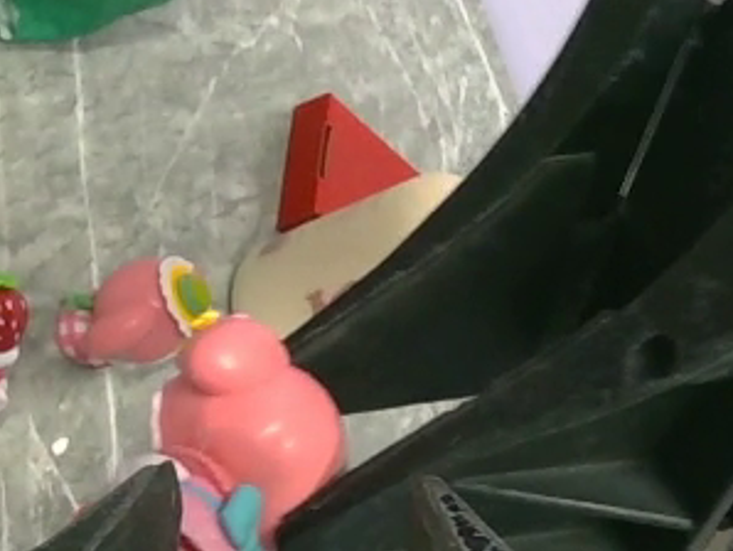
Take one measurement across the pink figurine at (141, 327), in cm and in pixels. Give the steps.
True span ≈ 3.6 cm
Opposite edges: (107, 278), (163, 359)
Apparent span = √((163 - 107)² + (359 - 278)²) = 98 px
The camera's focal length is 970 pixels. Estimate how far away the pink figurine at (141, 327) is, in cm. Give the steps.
Depth = focal length × true span / apparent span = 970 × 3.6 / 98 = 35.6 cm
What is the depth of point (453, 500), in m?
0.129
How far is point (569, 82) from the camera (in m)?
0.182
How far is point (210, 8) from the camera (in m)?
0.493
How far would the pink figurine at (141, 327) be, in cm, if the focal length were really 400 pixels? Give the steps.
Depth = focal length × true span / apparent span = 400 × 3.6 / 98 = 14.7 cm
